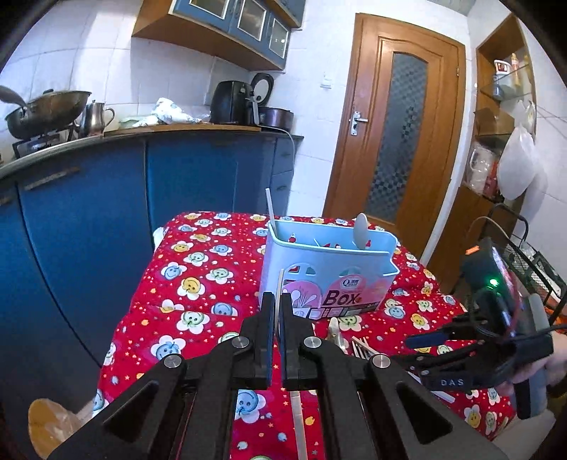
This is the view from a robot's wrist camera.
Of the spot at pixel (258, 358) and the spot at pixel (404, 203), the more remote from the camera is the spot at pixel (404, 203).
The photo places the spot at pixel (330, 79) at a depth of 47.9 inches.
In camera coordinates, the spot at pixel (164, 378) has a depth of 2.2 inches.
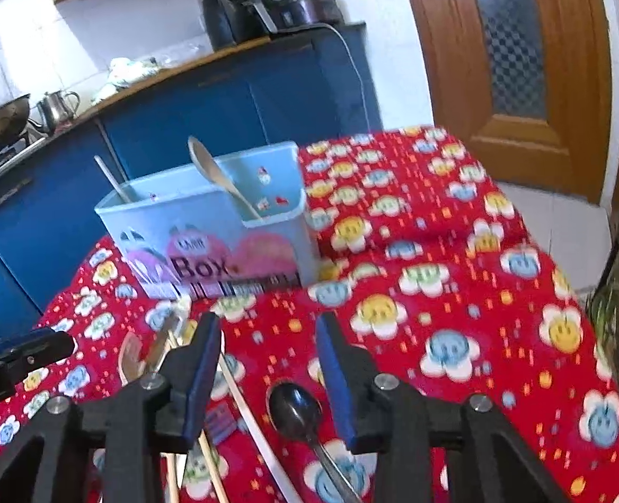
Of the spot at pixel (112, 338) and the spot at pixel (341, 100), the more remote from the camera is the spot at pixel (341, 100).
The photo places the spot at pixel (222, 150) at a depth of 35.4 inches.
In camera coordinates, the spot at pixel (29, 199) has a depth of 20.3 inches.
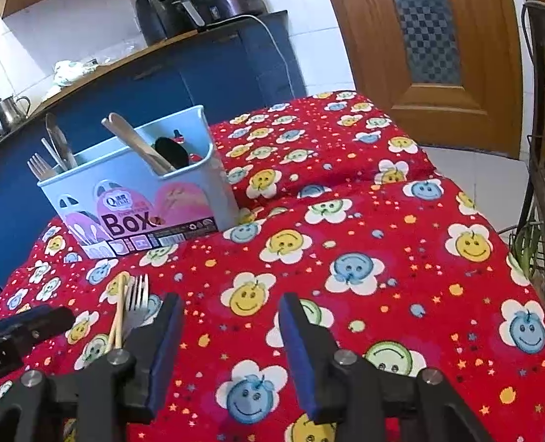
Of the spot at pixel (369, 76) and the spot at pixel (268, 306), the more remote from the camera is the spot at pixel (369, 76).
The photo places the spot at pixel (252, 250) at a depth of 9.4 inches.
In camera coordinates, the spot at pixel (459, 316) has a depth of 5.6 inches.
